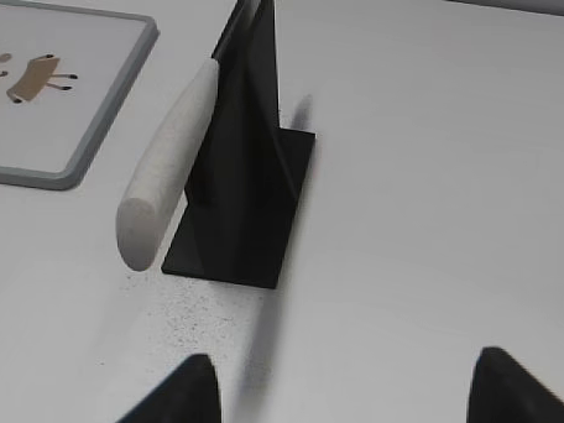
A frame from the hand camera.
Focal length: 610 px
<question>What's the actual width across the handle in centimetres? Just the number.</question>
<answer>2.1</answer>
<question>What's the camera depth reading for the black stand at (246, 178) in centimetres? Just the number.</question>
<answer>40.2</answer>
